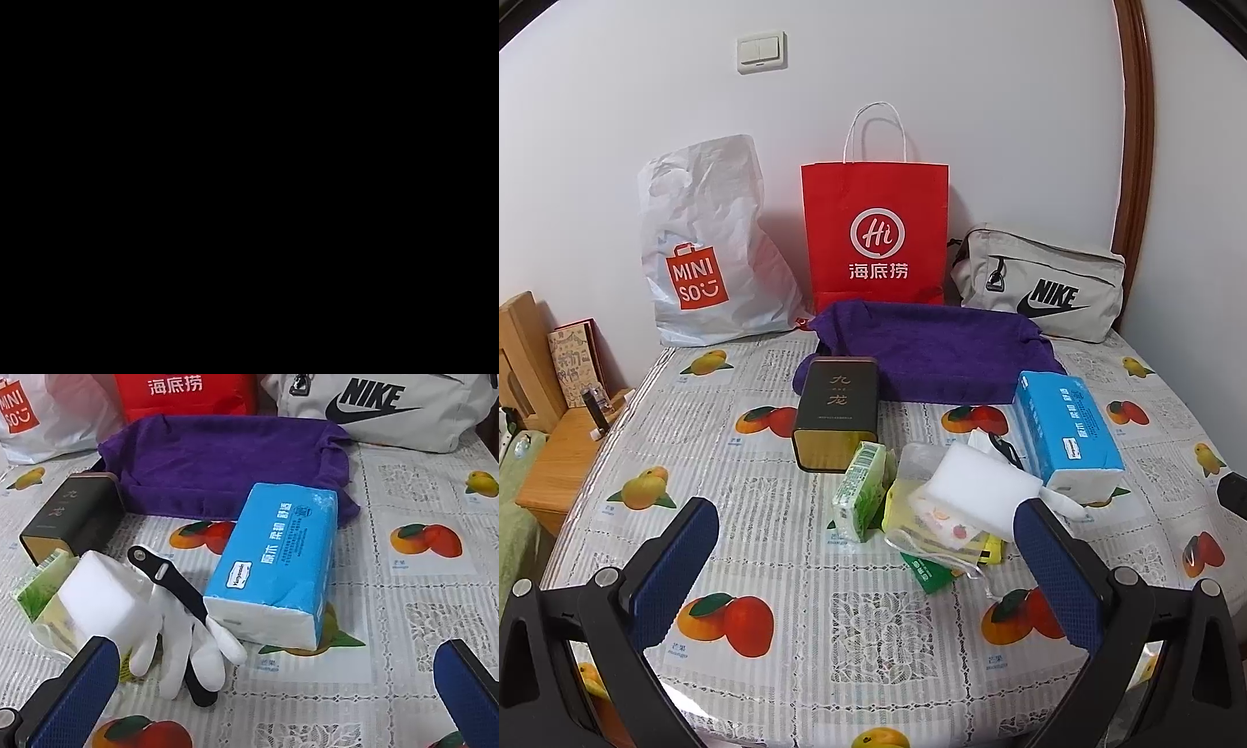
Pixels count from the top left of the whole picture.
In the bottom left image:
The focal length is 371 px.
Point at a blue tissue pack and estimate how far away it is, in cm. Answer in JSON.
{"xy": [275, 564], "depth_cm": 29.6}
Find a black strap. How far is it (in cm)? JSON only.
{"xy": [191, 598], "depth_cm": 31.0}
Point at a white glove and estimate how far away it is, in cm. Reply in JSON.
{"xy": [188, 648], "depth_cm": 28.5}
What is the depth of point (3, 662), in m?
0.28
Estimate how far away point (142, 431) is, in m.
0.57
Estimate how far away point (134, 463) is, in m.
0.54
